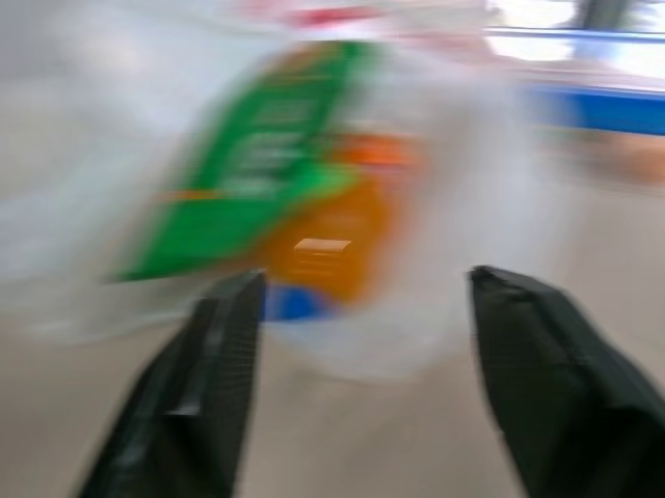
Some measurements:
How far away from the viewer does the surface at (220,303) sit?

Around 7.5 cm.

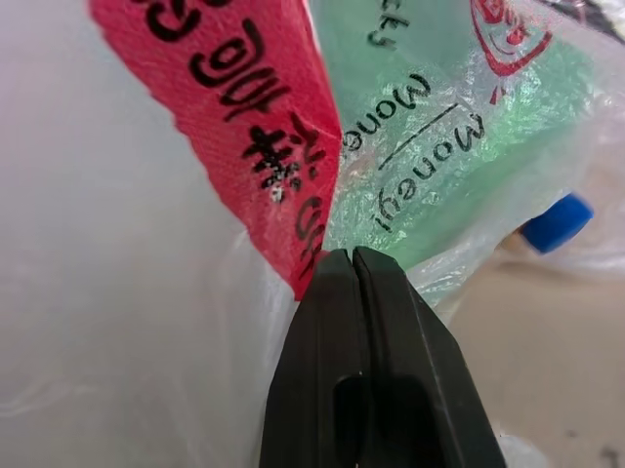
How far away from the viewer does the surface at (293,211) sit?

Around 8.3 cm.

